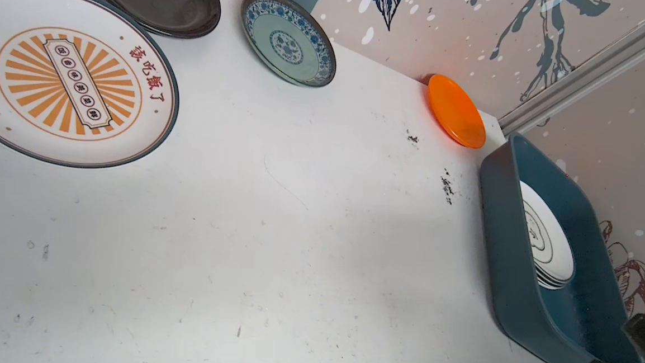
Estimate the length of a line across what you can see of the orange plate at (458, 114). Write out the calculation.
Actual size ≈ 15.0 cm
Edge pixels: (431, 77), (480, 147)
Size in pixels = sqrt((480 - 431)^2 + (147 - 77)^2) = 85 px
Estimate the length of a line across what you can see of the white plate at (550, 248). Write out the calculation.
Actual size ≈ 15.8 cm
Edge pixels: (537, 193), (559, 281)
Size in pixels = sqrt((559 - 537)^2 + (281 - 193)^2) = 91 px
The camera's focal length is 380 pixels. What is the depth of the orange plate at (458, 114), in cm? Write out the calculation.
Distance from the camera = focal length * actual size / size in pixels = 380 * 15.0 / 85 = 67.1 cm
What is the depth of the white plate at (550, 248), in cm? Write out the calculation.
Distance from the camera = focal length * actual size / size in pixels = 380 * 15.8 / 91 = 66.0 cm
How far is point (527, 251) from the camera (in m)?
0.499
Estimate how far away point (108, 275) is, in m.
0.284
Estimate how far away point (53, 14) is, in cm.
33.8
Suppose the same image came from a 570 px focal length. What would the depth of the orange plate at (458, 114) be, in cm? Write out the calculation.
Distance from the camera = focal length * actual size / size in pixels = 570 * 15.0 / 85 = 100.6 cm
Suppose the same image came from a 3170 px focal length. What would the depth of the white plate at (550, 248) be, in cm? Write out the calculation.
Distance from the camera = focal length * actual size / size in pixels = 3170 * 15.8 / 91 = 550.4 cm
